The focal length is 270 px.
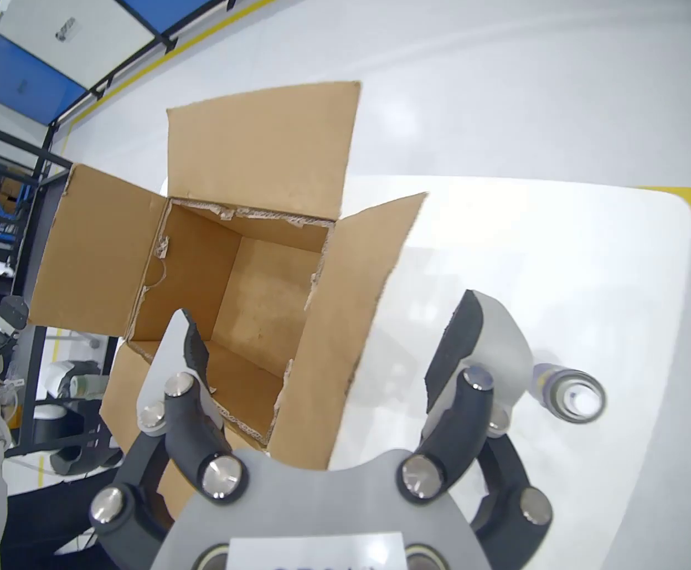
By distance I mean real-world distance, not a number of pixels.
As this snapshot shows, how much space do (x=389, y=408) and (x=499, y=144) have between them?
97.2cm

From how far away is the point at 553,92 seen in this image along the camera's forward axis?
87.1 cm

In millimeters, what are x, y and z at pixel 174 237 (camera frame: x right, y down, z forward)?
(-261, -70, 397)

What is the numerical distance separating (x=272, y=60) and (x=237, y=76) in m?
0.269

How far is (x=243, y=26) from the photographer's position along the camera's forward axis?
1687 mm

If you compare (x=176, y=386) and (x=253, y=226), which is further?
(x=253, y=226)

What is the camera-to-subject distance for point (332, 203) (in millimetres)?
256

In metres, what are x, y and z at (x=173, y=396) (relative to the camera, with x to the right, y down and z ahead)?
(-0.050, 0.033, 0.077)

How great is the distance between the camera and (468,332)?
88 mm

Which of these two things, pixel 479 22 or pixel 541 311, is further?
pixel 479 22

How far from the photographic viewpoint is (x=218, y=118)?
12.29 inches

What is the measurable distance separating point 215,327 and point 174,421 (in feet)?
1.577

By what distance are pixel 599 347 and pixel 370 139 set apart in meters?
1.102

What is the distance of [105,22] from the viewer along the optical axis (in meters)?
1.709

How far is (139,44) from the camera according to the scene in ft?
6.250

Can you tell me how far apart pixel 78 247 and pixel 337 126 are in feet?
1.145

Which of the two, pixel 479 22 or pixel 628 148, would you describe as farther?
pixel 479 22

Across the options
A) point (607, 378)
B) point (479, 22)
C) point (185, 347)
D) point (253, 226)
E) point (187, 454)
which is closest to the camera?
point (187, 454)

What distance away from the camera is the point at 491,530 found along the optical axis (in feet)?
0.203

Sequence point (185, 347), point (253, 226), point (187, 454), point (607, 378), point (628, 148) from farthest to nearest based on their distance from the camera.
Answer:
point (628, 148) > point (253, 226) > point (607, 378) > point (185, 347) > point (187, 454)

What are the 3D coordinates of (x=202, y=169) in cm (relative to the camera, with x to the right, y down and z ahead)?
(-18.8, -15.0, 33.9)

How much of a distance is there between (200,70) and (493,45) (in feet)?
6.167

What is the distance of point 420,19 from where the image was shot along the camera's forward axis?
1.159 metres
